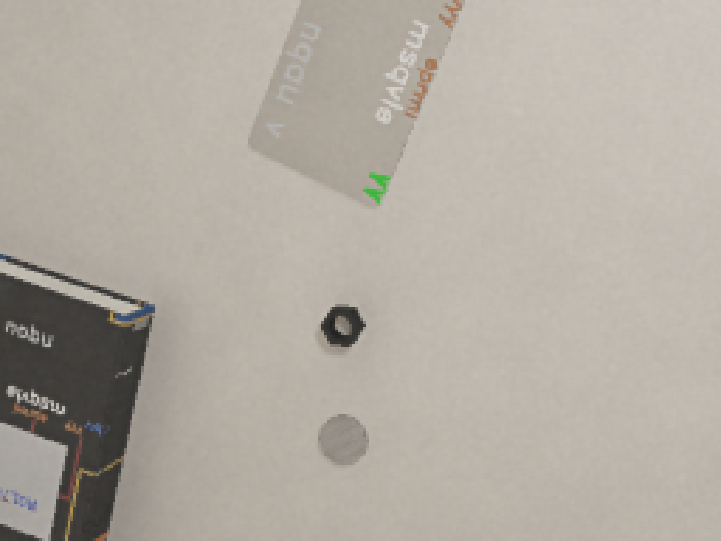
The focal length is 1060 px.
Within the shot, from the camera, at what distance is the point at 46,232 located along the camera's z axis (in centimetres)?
42.2

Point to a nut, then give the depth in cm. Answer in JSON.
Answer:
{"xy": [333, 331], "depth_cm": 38.5}

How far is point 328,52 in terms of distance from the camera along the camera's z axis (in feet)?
1.214

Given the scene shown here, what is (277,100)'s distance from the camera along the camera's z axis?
1.246 ft

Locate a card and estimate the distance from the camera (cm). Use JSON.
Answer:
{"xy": [359, 63], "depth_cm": 36.7}

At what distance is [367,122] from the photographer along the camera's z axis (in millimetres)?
370

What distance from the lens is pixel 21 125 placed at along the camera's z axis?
0.418 m

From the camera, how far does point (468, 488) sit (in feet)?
1.251

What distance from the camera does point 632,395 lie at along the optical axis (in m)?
0.355

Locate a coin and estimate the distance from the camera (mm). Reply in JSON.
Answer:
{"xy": [342, 440], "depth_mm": 393}
